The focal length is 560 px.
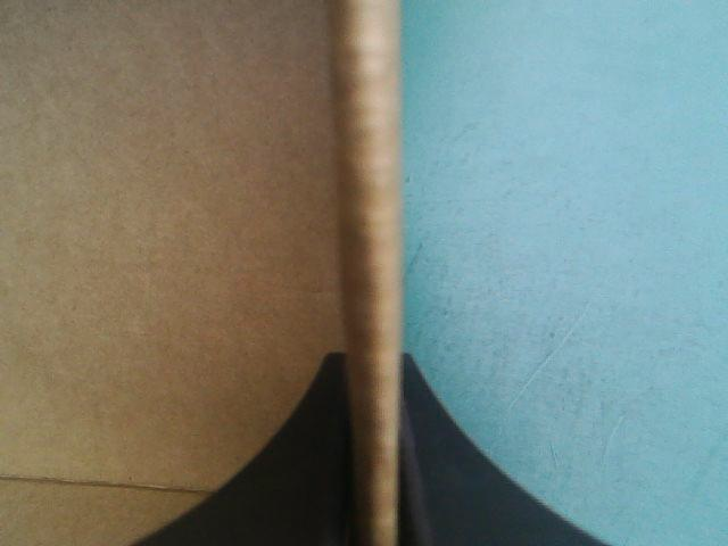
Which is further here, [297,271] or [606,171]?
[606,171]

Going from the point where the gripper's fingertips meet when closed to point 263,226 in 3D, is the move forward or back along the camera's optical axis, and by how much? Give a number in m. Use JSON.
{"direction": "forward", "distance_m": 0.037}

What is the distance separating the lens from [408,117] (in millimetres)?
339

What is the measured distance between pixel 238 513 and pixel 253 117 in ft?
0.365

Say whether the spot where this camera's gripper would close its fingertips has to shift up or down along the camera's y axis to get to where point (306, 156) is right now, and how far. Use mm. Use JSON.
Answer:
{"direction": "up", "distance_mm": 57}

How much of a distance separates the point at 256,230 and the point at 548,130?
224 millimetres

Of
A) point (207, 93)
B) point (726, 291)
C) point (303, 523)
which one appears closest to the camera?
point (303, 523)

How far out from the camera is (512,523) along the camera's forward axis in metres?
0.064

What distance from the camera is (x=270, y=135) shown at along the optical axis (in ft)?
0.505

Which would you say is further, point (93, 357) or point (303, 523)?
point (93, 357)

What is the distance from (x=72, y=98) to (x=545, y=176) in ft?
0.803

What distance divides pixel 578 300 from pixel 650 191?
74 mm

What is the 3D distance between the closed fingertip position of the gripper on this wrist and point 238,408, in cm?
6.5

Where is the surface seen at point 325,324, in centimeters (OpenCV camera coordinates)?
(-1.1, 2.3, 16.4)

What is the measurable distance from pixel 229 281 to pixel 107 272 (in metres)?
0.035

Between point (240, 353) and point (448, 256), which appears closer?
point (240, 353)

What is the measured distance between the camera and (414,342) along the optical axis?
0.299 metres

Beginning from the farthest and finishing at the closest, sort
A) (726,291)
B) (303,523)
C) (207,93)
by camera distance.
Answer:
(726,291) > (207,93) > (303,523)

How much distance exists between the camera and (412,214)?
321 millimetres

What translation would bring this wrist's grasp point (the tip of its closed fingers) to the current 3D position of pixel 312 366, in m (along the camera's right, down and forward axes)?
(-0.016, 0.004, 0.046)

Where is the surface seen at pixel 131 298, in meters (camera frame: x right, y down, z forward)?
(-0.067, 0.015, 0.165)

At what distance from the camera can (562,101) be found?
0.329 m

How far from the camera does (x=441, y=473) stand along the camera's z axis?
0.247ft

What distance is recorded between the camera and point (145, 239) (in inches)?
6.33

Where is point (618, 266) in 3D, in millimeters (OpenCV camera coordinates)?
(135, 11, 300)

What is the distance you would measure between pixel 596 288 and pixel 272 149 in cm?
21.1

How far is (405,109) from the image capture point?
1.118 ft
